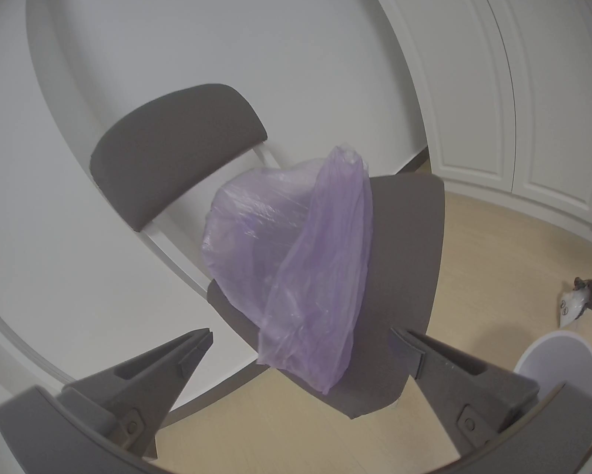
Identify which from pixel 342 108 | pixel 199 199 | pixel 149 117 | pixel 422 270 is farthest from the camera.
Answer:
pixel 342 108

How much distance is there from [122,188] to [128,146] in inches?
3.14

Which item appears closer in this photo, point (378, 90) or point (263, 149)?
point (263, 149)

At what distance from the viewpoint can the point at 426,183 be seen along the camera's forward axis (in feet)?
0.991

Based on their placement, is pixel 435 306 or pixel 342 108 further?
pixel 342 108

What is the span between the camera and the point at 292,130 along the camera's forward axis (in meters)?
0.670

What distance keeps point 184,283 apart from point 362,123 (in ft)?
3.094

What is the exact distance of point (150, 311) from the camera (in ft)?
1.248

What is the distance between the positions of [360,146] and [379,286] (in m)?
0.815

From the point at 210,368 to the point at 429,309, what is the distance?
24.64 inches

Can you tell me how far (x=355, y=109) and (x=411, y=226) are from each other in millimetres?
761

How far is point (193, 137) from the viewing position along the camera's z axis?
342 millimetres

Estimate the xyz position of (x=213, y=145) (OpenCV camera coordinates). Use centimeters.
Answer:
(-17.9, -19.8, 37.4)

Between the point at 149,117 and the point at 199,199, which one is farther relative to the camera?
the point at 199,199

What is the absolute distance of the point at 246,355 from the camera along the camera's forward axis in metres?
0.545

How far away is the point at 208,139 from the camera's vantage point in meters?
0.366

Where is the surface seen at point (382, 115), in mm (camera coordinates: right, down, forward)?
(437, -615, 827)

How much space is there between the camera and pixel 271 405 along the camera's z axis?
1.667 feet

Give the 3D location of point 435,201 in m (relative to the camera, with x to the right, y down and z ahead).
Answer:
(0.223, -0.056, 0.264)

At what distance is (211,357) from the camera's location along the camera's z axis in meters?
0.491

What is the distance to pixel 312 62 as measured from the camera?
596mm

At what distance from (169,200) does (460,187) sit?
1.126 metres

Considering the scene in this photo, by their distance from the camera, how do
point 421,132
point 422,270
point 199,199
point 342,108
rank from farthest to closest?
point 421,132 > point 342,108 > point 199,199 > point 422,270
